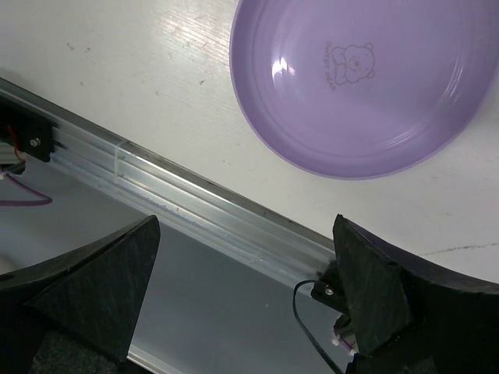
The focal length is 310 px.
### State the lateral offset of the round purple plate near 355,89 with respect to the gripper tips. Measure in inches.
right: 3.6 in

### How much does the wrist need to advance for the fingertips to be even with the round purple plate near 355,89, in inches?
6.0 in

